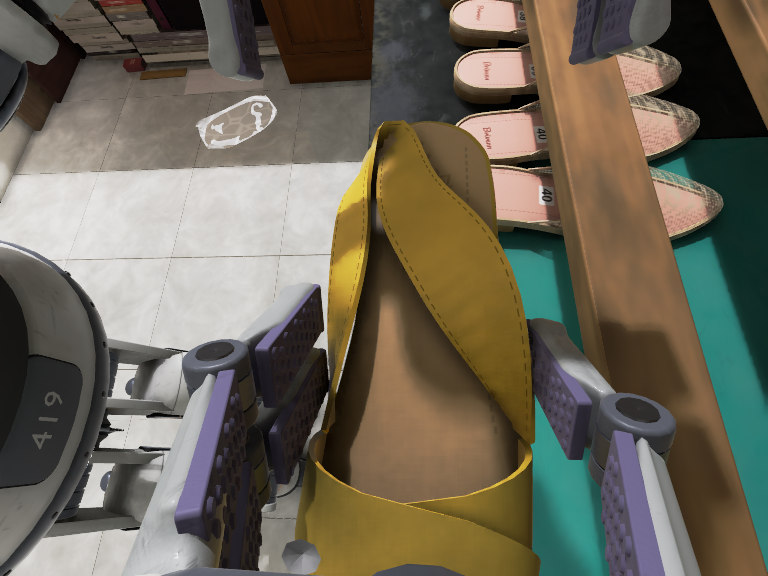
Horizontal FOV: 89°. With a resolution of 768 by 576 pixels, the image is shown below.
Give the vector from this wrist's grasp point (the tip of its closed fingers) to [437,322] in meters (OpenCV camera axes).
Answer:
(0.007, -0.012, 0.007)

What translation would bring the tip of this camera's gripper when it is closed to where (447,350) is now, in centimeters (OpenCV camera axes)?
(1.2, -0.1, 1.8)

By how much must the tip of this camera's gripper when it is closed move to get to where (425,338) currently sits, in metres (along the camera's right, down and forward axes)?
(0.004, -0.005, 0.020)

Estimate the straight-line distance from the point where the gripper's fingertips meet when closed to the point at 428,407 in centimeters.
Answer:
2.5

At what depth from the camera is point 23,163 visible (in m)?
1.63

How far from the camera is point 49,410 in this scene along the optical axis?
30.3 centimetres

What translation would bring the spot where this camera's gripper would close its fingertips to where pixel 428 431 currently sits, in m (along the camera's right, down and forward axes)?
(0.004, 0.028, 0.012)

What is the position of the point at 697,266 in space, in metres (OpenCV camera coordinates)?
(0.293, -0.020, 0.364)

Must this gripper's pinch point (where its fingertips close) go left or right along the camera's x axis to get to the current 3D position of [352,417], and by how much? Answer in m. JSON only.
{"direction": "left", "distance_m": 0.024}

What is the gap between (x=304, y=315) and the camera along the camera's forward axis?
0.12 meters

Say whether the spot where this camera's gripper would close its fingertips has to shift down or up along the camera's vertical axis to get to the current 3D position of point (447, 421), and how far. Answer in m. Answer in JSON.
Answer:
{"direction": "down", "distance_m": 0.024}

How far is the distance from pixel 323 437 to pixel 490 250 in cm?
8.9

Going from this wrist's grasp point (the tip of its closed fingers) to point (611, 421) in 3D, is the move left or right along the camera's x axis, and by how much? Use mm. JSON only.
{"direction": "right", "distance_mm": 38}

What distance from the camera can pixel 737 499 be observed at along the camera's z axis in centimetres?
16.0

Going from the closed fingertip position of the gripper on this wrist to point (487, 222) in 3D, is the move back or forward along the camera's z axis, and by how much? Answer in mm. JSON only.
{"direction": "forward", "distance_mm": 32}

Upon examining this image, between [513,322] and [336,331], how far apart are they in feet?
0.20

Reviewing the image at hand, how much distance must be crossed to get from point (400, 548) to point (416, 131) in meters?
0.16

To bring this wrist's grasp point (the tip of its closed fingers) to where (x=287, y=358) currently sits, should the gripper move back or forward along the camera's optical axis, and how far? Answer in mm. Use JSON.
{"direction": "back", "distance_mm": 21}

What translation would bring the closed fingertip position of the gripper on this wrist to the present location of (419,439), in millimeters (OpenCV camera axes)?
(1, 31, 12)

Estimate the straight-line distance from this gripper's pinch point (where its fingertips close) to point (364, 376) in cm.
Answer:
2.9
